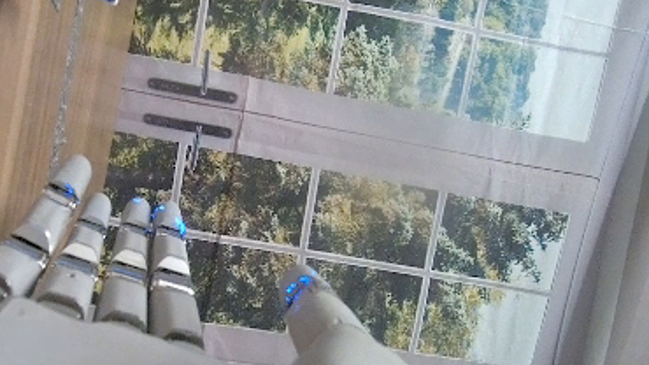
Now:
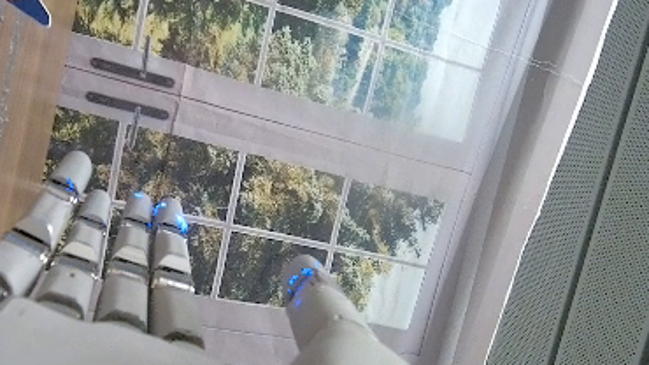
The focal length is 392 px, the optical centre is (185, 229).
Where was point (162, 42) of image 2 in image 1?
[222, 56]
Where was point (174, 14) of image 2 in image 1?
[235, 25]
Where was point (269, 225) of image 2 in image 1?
[350, 249]
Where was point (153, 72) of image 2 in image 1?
[214, 88]
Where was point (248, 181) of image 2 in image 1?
[323, 201]
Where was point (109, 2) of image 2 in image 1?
[166, 19]
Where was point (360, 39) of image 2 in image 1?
[449, 32]
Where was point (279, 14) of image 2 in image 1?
[352, 14]
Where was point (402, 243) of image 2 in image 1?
[515, 265]
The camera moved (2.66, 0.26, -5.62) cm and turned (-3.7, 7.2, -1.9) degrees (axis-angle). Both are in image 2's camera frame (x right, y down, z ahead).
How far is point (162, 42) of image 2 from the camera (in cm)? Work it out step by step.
In image 1: (222, 56)
Lens distortion: small, but non-square pixels can throw off triangulation
Depth: about 57.7 cm
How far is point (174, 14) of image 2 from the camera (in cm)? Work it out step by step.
In image 1: (235, 25)
Lens distortion: small, but non-square pixels can throw off triangulation
Depth: about 57.6 cm
